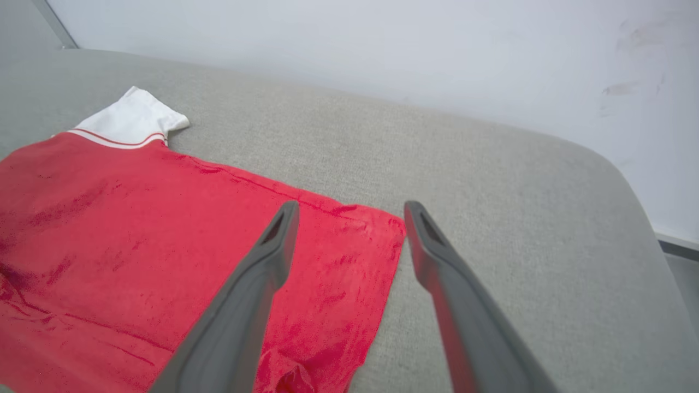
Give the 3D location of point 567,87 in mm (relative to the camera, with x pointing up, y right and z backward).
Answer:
(185, 385, -455)

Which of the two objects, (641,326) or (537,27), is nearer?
(641,326)

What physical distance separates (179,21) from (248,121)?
444 mm

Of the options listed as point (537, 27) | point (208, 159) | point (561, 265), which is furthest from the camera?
point (537, 27)

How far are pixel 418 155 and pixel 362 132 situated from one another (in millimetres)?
77

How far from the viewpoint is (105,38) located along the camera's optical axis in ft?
2.031

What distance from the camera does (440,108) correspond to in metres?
0.566

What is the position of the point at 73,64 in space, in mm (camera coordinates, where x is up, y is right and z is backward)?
(239, -508, -469)

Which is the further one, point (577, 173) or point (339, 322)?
point (577, 173)

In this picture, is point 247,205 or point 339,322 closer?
point 339,322

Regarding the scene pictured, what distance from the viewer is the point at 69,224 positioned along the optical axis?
0.787 feet

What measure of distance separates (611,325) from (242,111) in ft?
1.485

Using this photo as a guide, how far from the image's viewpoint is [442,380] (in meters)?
0.186

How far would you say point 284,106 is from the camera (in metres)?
0.379

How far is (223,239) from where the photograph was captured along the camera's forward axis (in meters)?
0.238

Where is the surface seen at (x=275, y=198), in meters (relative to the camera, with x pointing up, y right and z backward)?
(-0.005, -0.072, -0.266)

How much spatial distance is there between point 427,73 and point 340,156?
0.331 meters

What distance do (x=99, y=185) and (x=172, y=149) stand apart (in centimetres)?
7.9

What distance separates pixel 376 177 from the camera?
29.3cm

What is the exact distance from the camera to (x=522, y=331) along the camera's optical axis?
205mm

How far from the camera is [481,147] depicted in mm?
340

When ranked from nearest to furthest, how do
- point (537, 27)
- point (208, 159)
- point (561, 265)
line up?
point (561, 265), point (208, 159), point (537, 27)
